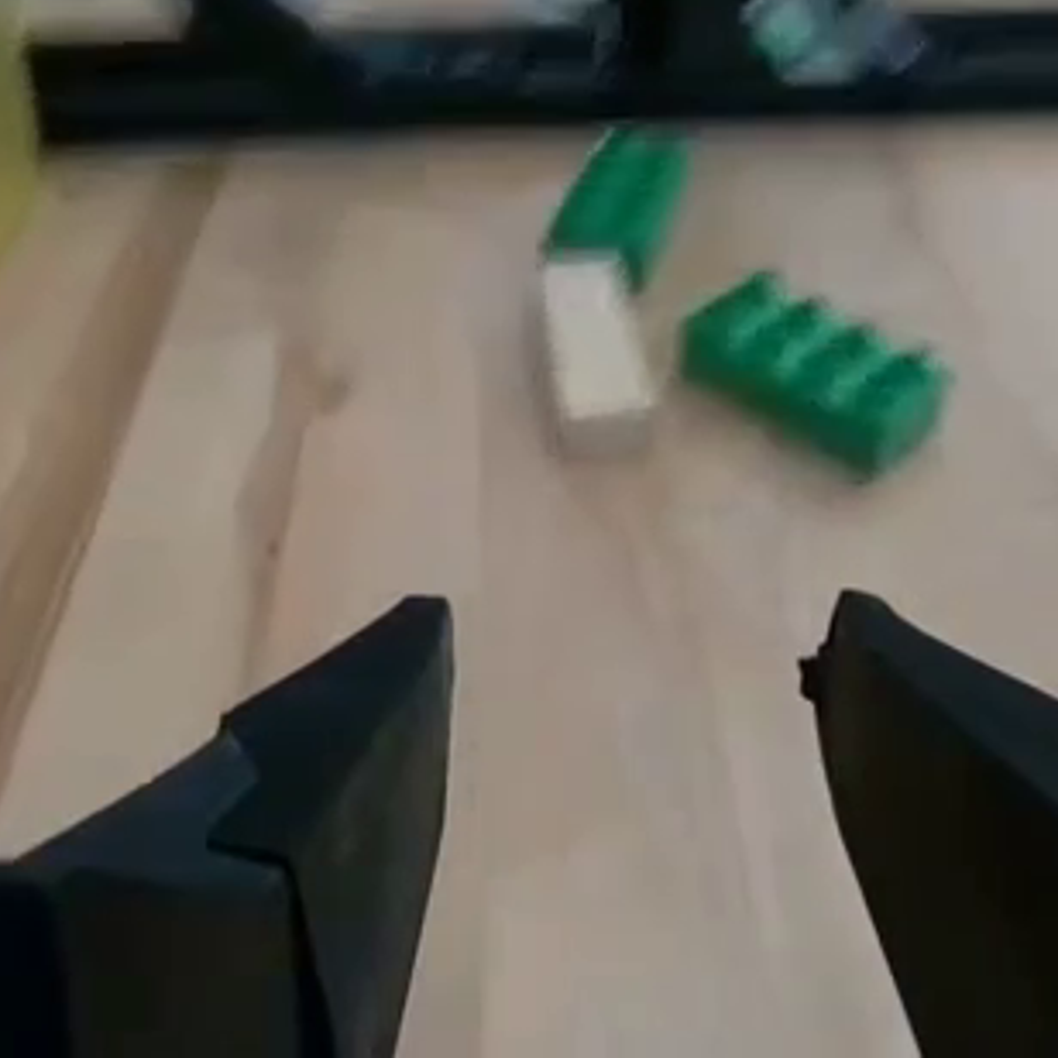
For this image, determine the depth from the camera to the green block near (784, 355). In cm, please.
28.4 cm.
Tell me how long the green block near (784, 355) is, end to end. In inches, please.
2.5 in.
